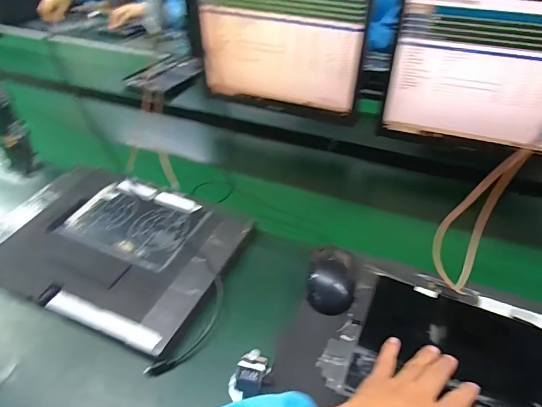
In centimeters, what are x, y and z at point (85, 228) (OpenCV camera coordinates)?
(-29.4, 4.2, 60.0)

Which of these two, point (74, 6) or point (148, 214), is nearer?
point (148, 214)

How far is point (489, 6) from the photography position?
22.50 inches

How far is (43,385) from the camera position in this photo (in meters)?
0.44

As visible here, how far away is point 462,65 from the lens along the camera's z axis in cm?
65.2

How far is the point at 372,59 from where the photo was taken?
27.87 inches

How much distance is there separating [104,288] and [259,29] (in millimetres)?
547

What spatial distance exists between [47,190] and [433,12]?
2.350 feet

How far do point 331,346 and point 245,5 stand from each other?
2.224 ft

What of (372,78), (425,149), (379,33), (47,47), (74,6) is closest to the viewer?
(379,33)

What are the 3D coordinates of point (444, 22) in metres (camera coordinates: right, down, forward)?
(0.281, -0.290, 0.604)

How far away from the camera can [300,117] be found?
0.86 meters

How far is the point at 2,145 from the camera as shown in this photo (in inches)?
28.18

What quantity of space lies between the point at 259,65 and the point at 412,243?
49.0 cm

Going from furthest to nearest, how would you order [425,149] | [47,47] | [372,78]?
[47,47], [372,78], [425,149]

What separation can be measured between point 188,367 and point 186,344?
28 mm

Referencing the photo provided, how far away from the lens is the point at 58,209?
0.63 metres

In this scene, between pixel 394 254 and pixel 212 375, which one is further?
pixel 394 254

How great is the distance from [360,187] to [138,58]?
37.41 inches

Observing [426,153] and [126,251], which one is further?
[426,153]

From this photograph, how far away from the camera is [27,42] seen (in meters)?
1.05

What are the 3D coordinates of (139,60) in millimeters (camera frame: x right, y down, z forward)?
(-461, -499, 1347)

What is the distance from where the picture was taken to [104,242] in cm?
57.1
